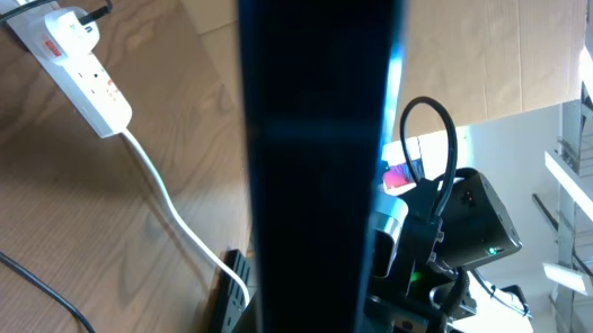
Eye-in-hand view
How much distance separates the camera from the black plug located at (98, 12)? 41.5 cm
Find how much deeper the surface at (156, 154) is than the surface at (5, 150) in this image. 22.4 cm
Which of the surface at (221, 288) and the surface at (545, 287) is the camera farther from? the surface at (545, 287)
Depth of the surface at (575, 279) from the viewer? 386.9 cm
